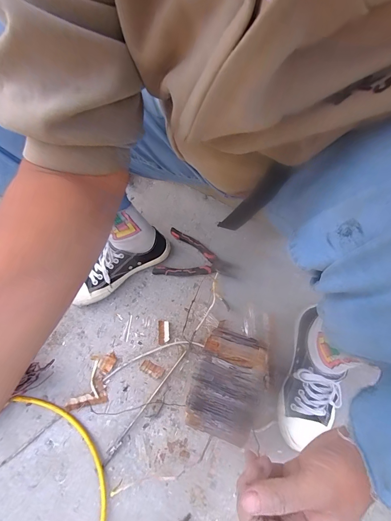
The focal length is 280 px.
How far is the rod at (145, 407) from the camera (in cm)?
54.9
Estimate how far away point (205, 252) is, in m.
0.649
